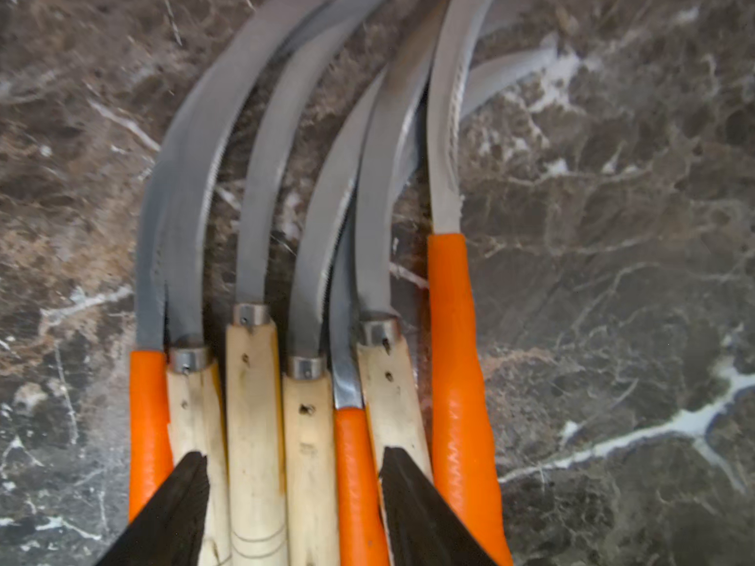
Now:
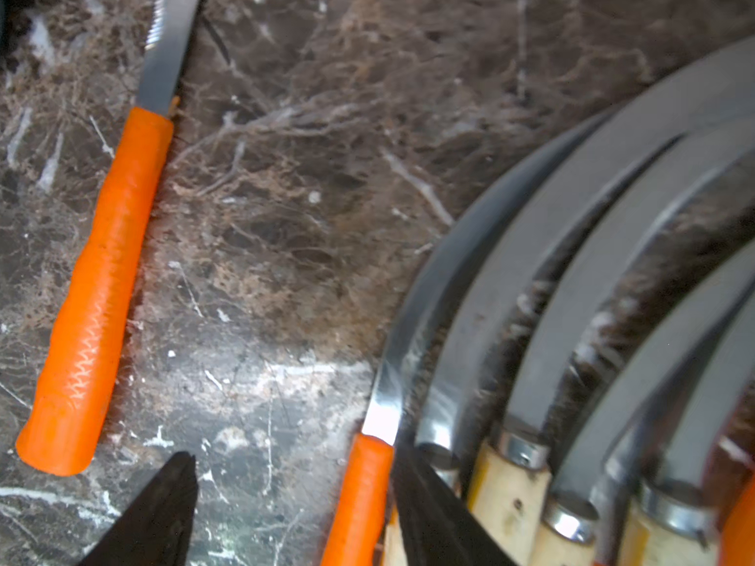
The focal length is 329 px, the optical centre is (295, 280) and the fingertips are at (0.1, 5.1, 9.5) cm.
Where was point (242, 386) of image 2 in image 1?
[26, 339]
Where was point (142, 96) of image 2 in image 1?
out of view
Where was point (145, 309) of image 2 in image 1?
out of view
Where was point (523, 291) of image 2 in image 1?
[225, 188]
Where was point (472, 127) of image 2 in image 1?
[152, 71]
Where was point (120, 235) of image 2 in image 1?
out of view
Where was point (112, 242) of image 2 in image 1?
out of view
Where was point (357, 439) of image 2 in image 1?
[132, 355]
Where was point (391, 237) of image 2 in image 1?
[116, 171]
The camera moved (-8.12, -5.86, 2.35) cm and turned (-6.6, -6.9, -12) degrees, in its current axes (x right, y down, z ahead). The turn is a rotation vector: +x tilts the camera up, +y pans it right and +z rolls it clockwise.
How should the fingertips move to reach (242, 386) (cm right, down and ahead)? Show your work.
Match in image 1: (26, 339)
Lens distortion: small
With the camera's turn undone = (26, 339) rotated by (6.6, 6.9, 12) degrees = (85, 249)
Parallax in x = 85 - 242 = -157 px
Pixels from centre = 85 - 295 = -210 px
Depth = (focal length × move right - pixels from centre × move ahead) / parallax = (329 × (-8.12) - (-210) × 2.35) / (-157) = (-2671.48 - (-493.5)) / (-157) = -2177.98 / (-157) = 13.9 cm
Right of the camera ≈ -2.2 cm
Down from the camera ≈ 4.2 cm
Offset = (right, down, depth) - fingertips = (-2.2, 4.2, 13.9) - (0.1, 5.1, 9.5) = (-2.3, -0.9, 4.4) cm
Between the fingers? no
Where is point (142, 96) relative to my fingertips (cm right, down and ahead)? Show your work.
Match in image 1: out of view, so can't triangulate
Depth ≈ 11.4 cm
Right of the camera ≈ -5.3 cm
Down from the camera ≈ -5.9 cm
Offset = (right, down, depth) - fingertips = (-5.3, -5.9, 11.4) - (0.1, 5.1, 9.5) = (-5.4, -11.0, 1.9) cm
Between the fingers? no
